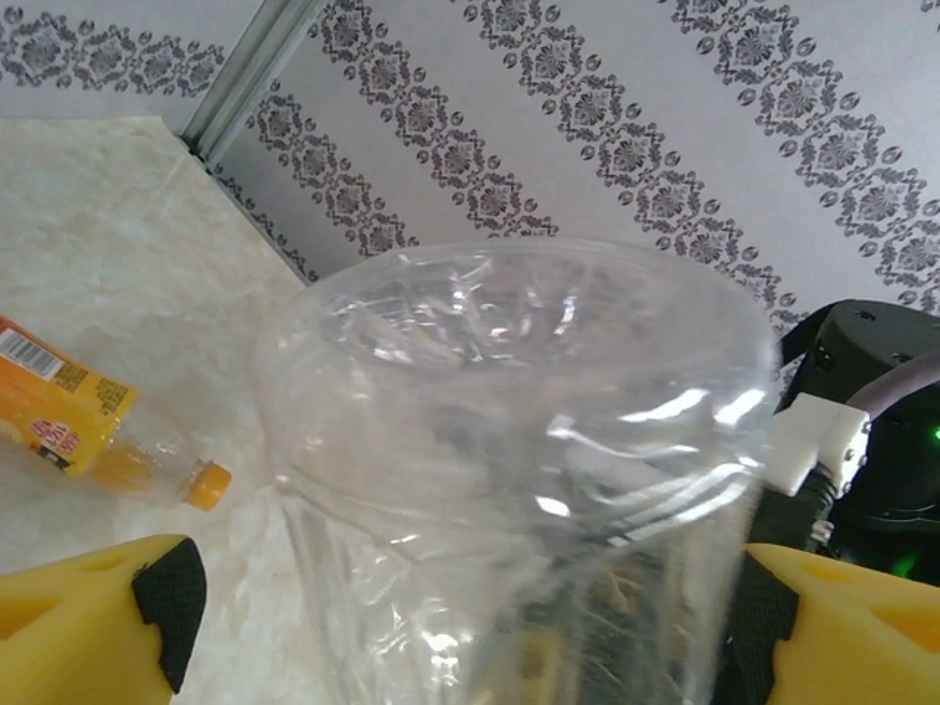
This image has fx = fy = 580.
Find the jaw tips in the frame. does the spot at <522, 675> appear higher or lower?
Lower.

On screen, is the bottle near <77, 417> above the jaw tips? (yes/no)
Yes.

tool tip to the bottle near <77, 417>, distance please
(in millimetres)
~323 mm.

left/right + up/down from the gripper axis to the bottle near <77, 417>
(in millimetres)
223 mm to the left, 104 mm down.

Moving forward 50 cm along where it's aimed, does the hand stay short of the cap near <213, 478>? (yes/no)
No.

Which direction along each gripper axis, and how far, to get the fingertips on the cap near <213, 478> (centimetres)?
17 cm to the left, 17 cm down, 24 cm forward.

